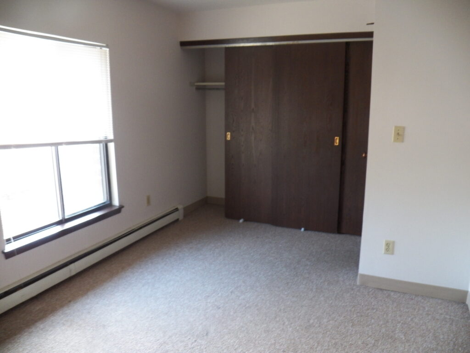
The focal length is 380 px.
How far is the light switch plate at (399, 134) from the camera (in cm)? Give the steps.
Endpoints: (398, 125), (398, 142)
True size ≈ 12.1 cm
Apparent size = 142 - 125 = 17 px
Distance from the camera = focal length · true size / apparent size = 380 · 12.1 / 17 = 270.5 cm
